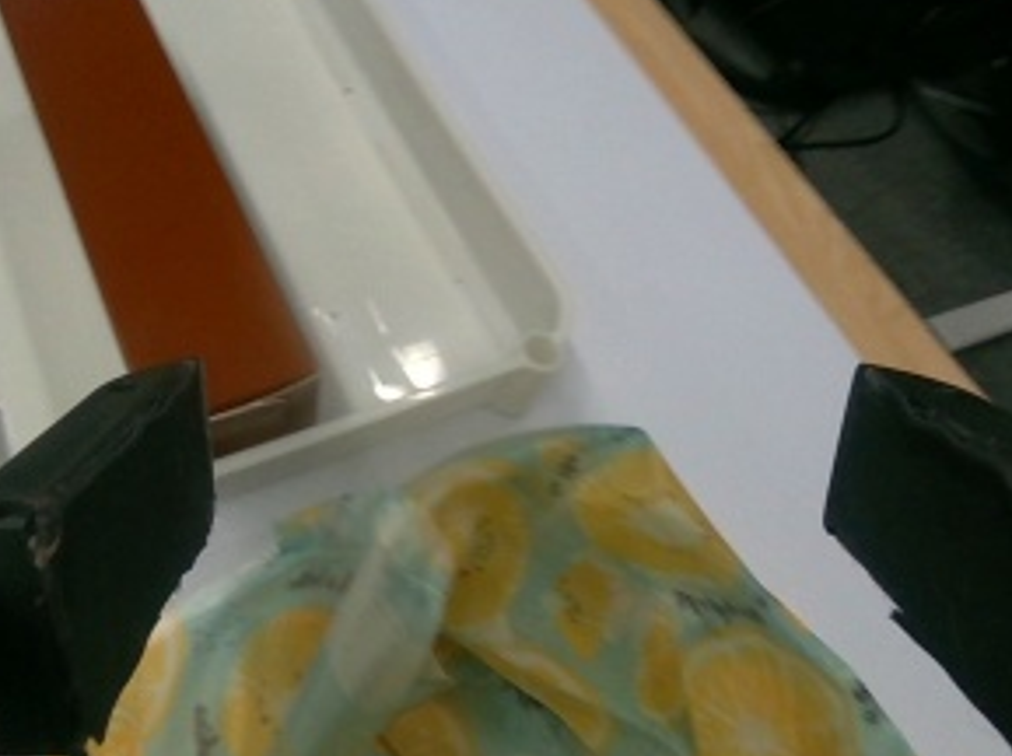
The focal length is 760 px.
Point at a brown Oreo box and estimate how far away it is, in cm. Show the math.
Pixel: (190, 288)
Endpoints: (81, 240), (224, 174)
Size in pixels = √((224 − 81)² + (240 − 174)²) = 157 px
Physical size ≈ 4.8 cm
Distance from the camera = focal length × physical size / size in pixels = 760 × 4.8 / 157 = 23.2 cm
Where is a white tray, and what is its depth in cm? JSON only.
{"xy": [414, 278], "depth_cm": 30.9}
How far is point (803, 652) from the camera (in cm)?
19.0
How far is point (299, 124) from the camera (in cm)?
33.9
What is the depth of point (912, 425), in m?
0.078
